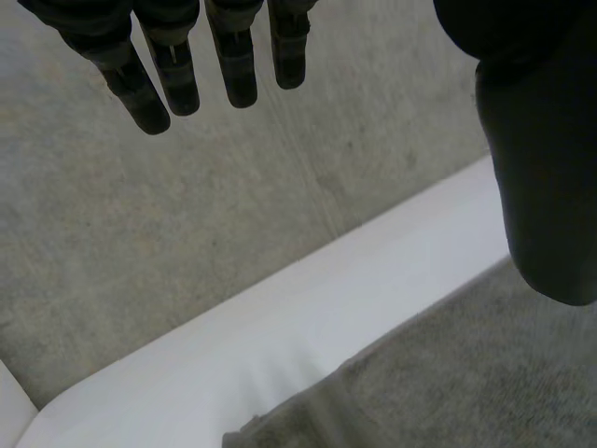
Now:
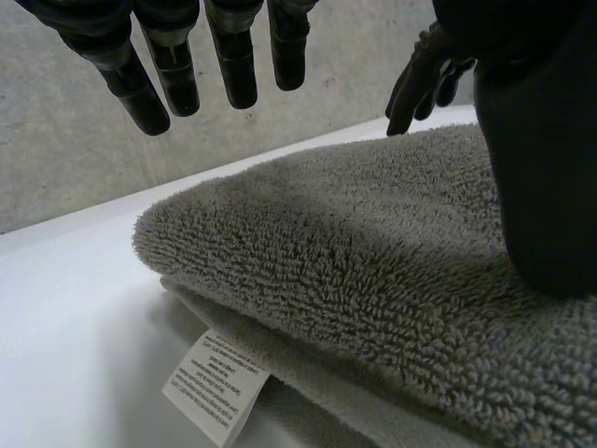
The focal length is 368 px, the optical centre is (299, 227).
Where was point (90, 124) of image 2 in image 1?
[281, 194]
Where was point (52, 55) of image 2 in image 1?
[250, 145]
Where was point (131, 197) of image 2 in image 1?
[322, 252]
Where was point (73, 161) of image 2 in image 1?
[272, 228]
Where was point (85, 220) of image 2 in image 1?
[297, 280]
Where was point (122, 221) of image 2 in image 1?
[336, 279]
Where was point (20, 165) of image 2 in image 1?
[237, 239]
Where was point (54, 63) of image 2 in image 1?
[252, 151]
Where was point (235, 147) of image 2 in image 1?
[400, 189]
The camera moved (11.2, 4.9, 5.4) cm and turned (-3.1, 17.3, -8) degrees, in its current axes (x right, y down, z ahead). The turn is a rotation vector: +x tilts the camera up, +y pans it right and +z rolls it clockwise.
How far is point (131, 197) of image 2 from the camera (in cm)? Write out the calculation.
Same point in image 1: (322, 252)
Lens distortion: small
Without the rotation = (322, 252) rotated by (3.1, -17.3, 8) degrees = (207, 227)
Shift in x = 207 − 131 = 76 px
Pixels from centre = 207 − 299 = -92 px
Depth = (focal length × move right − pixels from centre × move ahead) ÷ shift = (368 × 11.2 − (-92) × 5.4) ÷ 76 = (4121.6 − (-496.8)) ÷ 76 = 4618.4 ÷ 76 = 60.8 cm
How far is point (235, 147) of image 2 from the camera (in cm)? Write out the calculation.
Same point in image 1: (400, 189)
Lens distortion: small
Without the rotation = (400, 189) rotated by (3.1, -17.3, 8) degrees = (293, 177)
Shift in x = 293 − 235 = 58 px
Pixels from centre = 293 − 299 = -6 px
Depth = (focal length × move right − pixels from centre × move ahead) ÷ shift = (368 × 11.2 − (-6) × 5.4) ÷ 58 = (4121.6 − (-32.4)) ÷ 58 = 4154 ÷ 58 = 71.6 cm
